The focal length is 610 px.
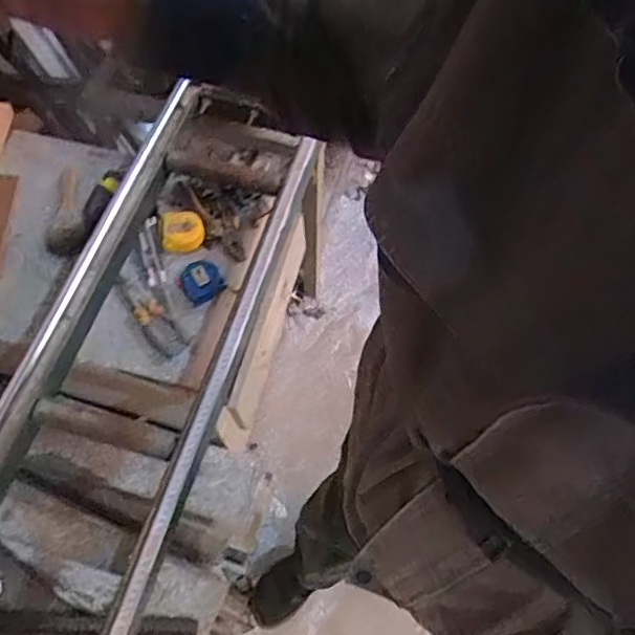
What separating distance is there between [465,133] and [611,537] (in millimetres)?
196

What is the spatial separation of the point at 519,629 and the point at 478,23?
0.42 meters

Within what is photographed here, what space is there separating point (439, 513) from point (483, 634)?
11.5cm

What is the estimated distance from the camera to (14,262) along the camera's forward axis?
1047 mm

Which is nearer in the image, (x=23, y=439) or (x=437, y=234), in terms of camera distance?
(x=437, y=234)

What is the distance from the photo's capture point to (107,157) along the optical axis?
112.8 cm

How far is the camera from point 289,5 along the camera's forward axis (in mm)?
400

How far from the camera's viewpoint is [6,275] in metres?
1.03

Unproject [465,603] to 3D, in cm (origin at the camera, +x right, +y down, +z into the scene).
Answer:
(12.2, 23.5, 49.7)

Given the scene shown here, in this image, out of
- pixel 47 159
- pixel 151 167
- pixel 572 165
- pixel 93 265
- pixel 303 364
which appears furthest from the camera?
pixel 303 364

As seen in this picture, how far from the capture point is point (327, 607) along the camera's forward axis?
1.34m

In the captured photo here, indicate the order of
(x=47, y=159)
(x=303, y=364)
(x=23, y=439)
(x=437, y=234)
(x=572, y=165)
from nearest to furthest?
(x=572, y=165) → (x=437, y=234) → (x=23, y=439) → (x=47, y=159) → (x=303, y=364)

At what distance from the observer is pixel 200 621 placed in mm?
1092

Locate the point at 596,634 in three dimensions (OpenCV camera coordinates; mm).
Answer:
(190, 215, 411)

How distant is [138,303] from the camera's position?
97.1 centimetres

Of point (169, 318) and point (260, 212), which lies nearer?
point (169, 318)

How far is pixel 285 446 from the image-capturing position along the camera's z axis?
148.6 cm

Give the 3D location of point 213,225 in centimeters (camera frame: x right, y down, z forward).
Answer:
(-17.9, -15.7, 103.7)

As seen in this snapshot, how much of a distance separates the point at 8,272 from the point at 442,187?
3.113 ft

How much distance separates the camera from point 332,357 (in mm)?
1594

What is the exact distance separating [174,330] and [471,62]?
0.76m

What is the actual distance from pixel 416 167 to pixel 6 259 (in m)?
0.95

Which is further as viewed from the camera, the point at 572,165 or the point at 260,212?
the point at 260,212
